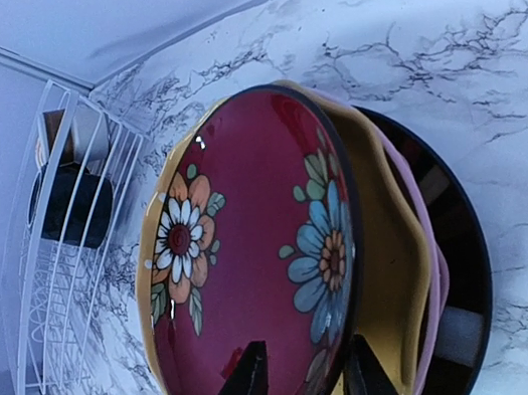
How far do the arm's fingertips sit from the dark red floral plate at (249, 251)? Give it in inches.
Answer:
approx. 3 inches
